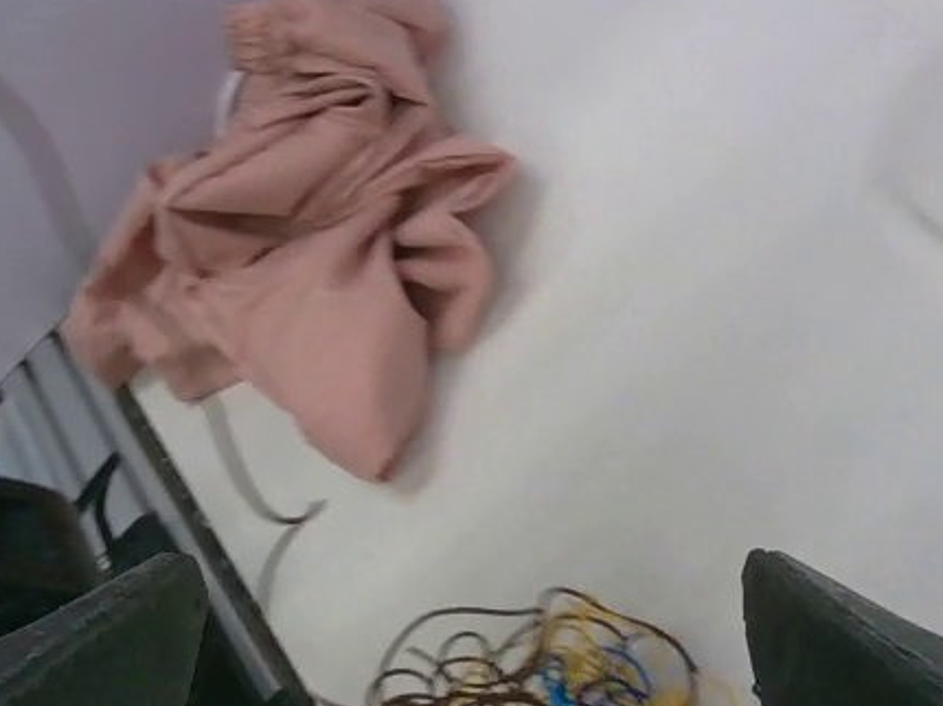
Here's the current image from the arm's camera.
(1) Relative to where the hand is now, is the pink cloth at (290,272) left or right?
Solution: Left.
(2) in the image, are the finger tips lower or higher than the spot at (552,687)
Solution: Higher.
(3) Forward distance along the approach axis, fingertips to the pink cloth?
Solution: 0.313 m.
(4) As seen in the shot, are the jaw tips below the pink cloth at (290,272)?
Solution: Yes.
